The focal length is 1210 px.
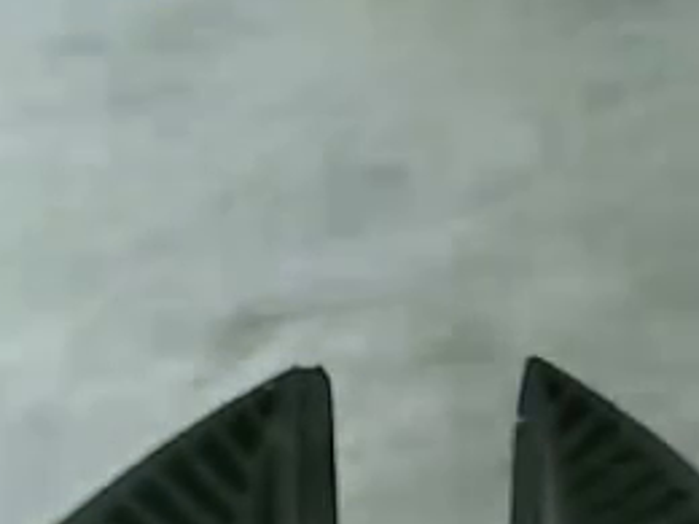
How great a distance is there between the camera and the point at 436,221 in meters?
0.180

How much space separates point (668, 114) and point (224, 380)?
0.079 metres

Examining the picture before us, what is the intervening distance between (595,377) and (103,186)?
8.1cm

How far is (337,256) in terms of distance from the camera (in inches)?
7.19

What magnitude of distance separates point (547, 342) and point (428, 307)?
20 mm

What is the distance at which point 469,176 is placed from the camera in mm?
177

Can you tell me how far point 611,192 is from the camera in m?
0.178

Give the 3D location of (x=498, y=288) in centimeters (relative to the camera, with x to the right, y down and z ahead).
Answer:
(2.3, 0.4, 18.5)

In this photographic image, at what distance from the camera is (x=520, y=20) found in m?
0.168

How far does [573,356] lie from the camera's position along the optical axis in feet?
0.620

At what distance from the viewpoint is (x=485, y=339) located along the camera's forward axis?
0.188 metres

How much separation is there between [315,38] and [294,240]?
0.031m

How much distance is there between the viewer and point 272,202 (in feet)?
0.589

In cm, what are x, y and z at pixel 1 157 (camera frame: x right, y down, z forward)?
(-5.0, -1.5, 17.8)

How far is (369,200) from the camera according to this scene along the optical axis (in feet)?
0.588

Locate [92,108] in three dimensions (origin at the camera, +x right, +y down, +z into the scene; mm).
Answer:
(-37, -22, 175)

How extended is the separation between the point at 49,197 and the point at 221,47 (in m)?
0.035

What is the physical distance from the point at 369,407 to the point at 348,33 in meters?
0.060
